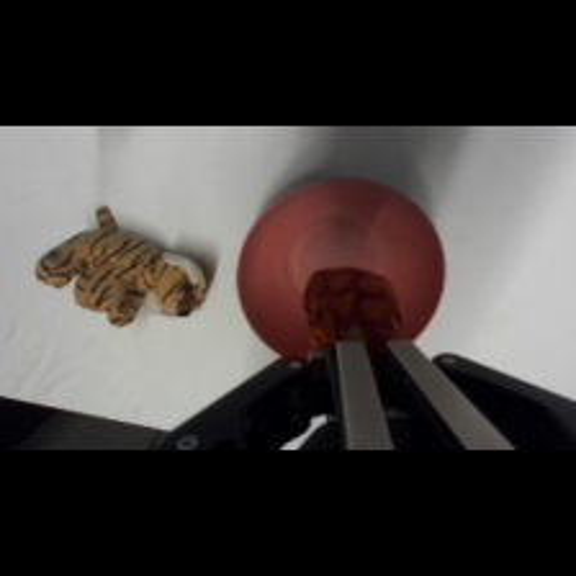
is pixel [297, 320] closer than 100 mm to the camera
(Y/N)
N.

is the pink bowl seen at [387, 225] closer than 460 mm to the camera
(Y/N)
Y.

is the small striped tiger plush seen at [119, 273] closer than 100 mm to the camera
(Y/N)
N.

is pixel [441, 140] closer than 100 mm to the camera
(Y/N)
N.

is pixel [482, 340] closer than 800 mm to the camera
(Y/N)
Y.

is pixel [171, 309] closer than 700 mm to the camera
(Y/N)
Y.

